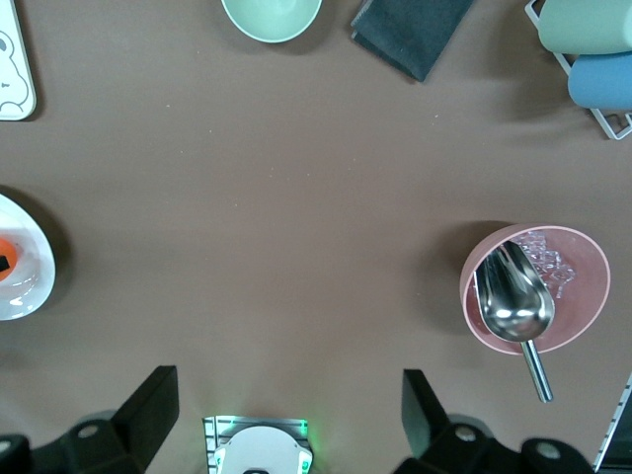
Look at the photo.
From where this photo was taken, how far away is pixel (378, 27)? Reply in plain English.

Pixel (378, 27) has a depth from the camera of 47.4 cm.

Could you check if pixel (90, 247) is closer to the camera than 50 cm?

No.

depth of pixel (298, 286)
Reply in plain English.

The camera depth at pixel (298, 286) is 62.4 cm.

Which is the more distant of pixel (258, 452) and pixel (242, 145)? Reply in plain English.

In this photo, of pixel (258, 452) and pixel (242, 145), the more distant one is pixel (258, 452).

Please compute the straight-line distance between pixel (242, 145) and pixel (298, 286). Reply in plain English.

The distance separating pixel (242, 145) and pixel (298, 286) is roughly 23.8 cm.

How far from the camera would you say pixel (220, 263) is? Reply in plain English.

The distance from the camera to pixel (220, 263) is 61.0 cm.

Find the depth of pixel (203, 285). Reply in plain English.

Relative to the camera, pixel (203, 285) sits at a depth of 62.5 cm.

